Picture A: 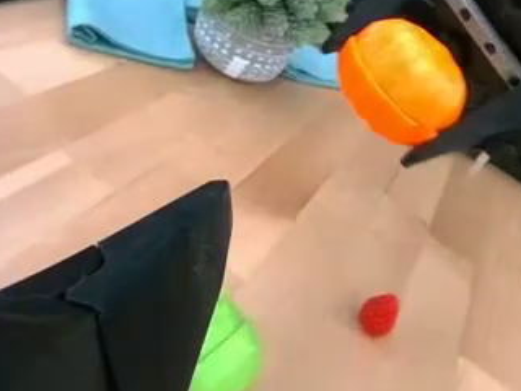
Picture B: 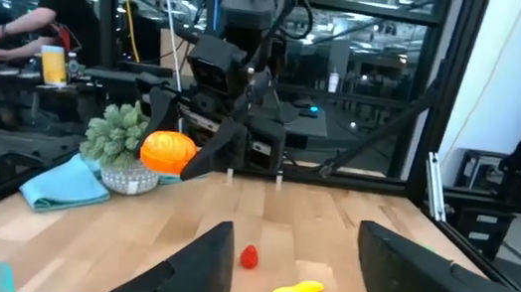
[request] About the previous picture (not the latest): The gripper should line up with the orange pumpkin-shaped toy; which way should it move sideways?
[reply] right
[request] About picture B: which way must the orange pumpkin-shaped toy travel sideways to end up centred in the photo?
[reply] right
